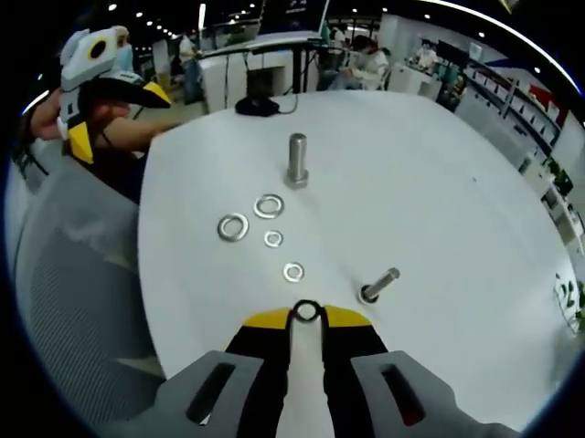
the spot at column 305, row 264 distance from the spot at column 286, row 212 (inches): 2.6
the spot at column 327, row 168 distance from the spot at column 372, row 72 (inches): 79.0
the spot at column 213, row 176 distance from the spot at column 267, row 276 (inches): 6.8
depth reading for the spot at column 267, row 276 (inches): 7.0
